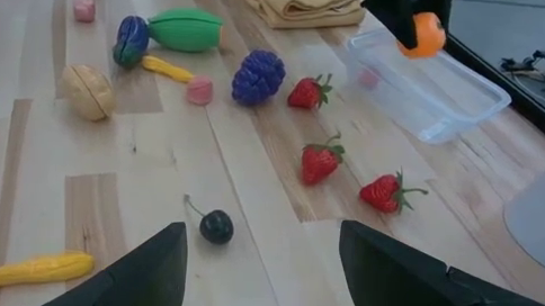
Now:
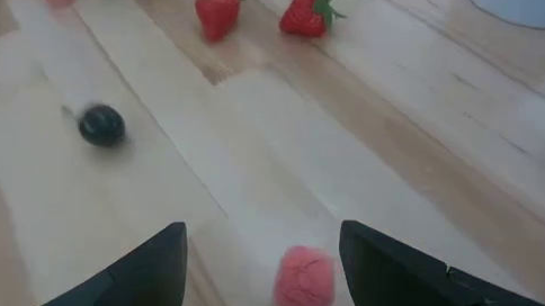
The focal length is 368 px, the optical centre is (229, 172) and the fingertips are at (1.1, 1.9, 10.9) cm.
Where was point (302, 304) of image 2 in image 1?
out of view
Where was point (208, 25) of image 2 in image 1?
[309, 173]
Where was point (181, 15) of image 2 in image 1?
[287, 152]
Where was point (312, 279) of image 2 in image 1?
out of view
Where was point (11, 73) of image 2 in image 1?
[150, 148]
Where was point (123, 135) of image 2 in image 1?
[230, 239]
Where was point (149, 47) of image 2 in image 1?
[257, 169]
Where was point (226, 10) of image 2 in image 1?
[327, 168]
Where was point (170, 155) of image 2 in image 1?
[258, 268]
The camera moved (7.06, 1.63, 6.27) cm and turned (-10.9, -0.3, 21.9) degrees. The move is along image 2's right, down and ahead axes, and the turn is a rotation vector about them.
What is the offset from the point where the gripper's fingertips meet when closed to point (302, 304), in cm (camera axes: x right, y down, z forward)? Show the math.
In image 1: out of view, so can't triangulate
Estimated depth ≈ 14.3 cm
Right of the camera = (x - centre x) × depth / focal length = (302 - 229) × 14.3 / 368 = 2.8 cm
Down from the camera = (y - centre y) × depth / focal length = (304 - 172) × 14.3 / 368 = 5.1 cm
From the fingertips = (right, down, depth) - fingertips = (2.8, 5.1, 14.3) - (1.1, 1.9, 10.9) = (1.7, 3.2, 3.4) cm
Between the fingers? no
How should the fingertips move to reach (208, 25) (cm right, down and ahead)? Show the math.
In image 1: (309, 173)
Lens distortion: small
Corrected for the turn = (309, 173) rotated by (10.9, 0.3, -21.9) degrees = (294, 72)
Shift in x = 294 - 208 = 86 px
Pixels from centre = 294 - 229 = 65 px
Depth = (focal length × move right - pixels from centre × move ahead) / shift = (368 × 7.06 - 65 × 6.27) / 86 = (2598.08 - 407.55) / 86 = 2190.53 / 86 = 25.5 cm
Right of the camera = (x - centre x) × depth / focal length = (208 - 229) × 25.5 / 368 = -1.5 cm
Down from the camera = (y - centre y) × depth / focal length = (25 - 172) × 25.5 / 368 = -10.2 cm
From the fingertips = (right, down, depth) - fingertips = (-1.5, -10.2, 25.5) - (1.1, 1.9, 10.9) = (-2.6, -12.1, 14.6) cm
Between the fingers? no
